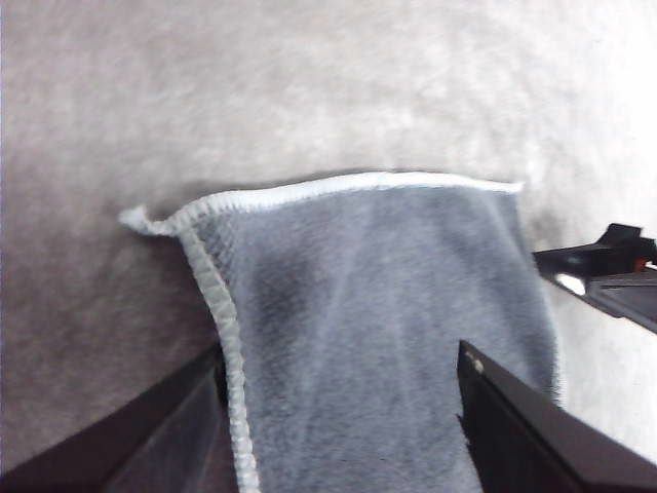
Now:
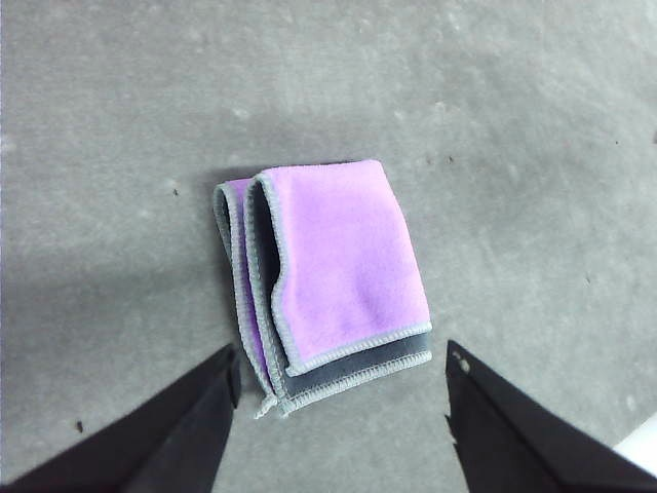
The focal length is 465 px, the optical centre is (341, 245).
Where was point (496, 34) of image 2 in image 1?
[564, 180]
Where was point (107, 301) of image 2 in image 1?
out of view
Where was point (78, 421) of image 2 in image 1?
out of view
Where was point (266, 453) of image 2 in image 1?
out of view
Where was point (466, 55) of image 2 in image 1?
[540, 222]
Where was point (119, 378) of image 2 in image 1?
out of view
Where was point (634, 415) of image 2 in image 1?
out of view
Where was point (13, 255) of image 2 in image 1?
out of view
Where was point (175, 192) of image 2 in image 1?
out of view
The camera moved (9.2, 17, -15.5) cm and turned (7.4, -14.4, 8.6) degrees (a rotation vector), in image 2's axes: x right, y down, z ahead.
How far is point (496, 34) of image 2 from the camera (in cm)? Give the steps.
Same point in image 1: (564, 180)
Lens distortion: small
Corrected for the turn = (564, 180) rotated by (-7.4, 14.4, -8.6) degrees = (715, 187)
Parallax in x = 715 − 496 = 219 px
Pixels from centre = 715 − 341 = 374 px
Depth = (focal length × move right − pixels from centre × move ahead) / parallax = (465 × 9.2 − 374 × (-15.5)) / 219 = (4278 − (-5797)) / 219 = 10075 / 219 = 46.0 cm
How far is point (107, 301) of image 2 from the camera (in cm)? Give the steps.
Same point in image 1: out of view, so can't triangulate
Estimated depth ≈ 23.2 cm
